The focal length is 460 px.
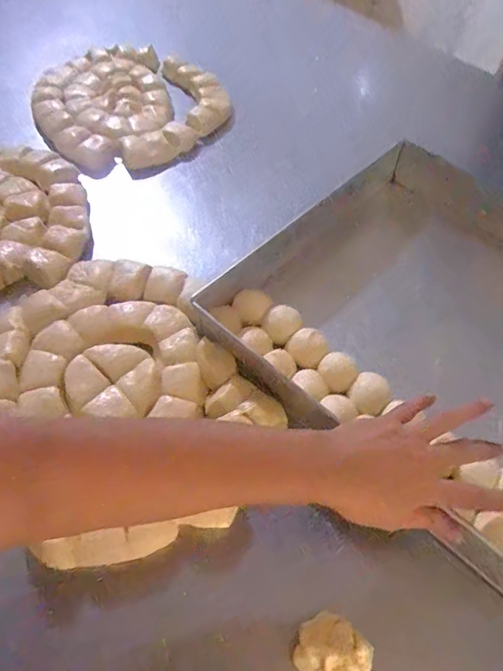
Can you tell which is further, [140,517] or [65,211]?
[65,211]

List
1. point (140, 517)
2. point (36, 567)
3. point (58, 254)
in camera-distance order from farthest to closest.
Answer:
point (58, 254)
point (36, 567)
point (140, 517)

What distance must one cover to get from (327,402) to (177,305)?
7.55 inches

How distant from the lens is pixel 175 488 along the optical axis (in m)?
0.310

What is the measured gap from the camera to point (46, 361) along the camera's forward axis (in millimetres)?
448

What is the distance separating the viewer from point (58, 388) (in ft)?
1.441

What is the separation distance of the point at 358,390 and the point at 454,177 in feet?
1.008

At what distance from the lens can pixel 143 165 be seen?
0.694 m

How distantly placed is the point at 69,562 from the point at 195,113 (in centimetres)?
62.3

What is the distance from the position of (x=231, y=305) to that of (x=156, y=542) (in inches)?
9.77

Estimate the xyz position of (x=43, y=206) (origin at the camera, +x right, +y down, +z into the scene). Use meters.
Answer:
(-0.261, -0.162, 0.574)

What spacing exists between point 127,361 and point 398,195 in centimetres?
37.3

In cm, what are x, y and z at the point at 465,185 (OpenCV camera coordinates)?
(26.5, -18.6, 56.6)

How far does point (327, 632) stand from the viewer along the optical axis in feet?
1.117

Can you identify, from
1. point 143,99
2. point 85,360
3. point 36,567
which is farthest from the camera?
point 143,99

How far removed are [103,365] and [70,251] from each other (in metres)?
0.177

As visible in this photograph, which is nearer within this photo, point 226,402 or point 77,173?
point 226,402

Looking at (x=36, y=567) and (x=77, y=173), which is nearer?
(x=36, y=567)

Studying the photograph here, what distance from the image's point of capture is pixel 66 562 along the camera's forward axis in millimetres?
362

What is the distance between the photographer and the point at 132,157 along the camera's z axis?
67.6 cm

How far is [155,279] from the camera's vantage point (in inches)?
20.43

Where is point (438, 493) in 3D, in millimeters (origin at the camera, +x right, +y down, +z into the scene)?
(142, 120, 347)

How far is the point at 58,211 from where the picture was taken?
1.859ft
